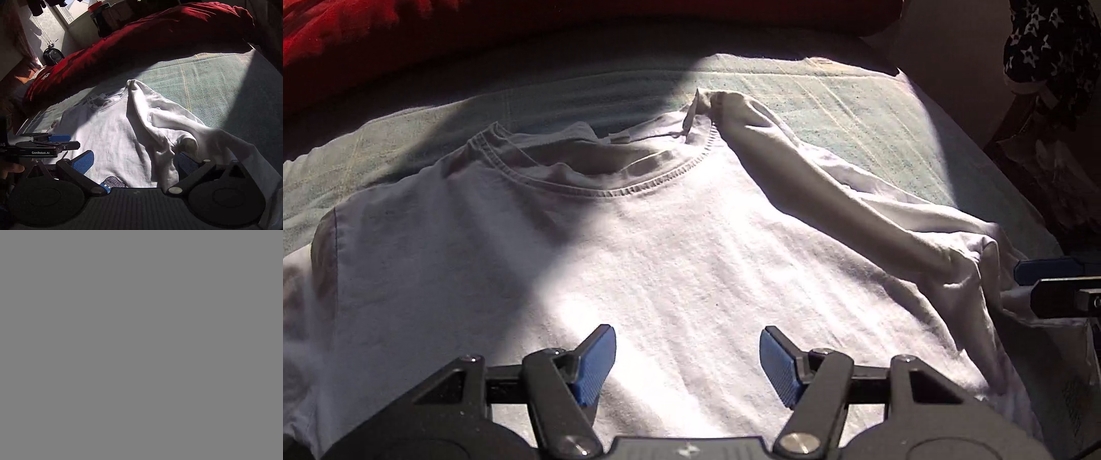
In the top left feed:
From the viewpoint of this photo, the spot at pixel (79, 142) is 12.6 inches away.
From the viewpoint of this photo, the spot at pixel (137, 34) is 17.8 inches away.
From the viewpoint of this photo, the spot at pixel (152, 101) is 11.9 inches away.
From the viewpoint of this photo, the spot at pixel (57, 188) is 2.0 inches away.
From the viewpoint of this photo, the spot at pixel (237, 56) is 11.1 inches away.
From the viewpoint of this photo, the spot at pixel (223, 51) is 12.8 inches away.
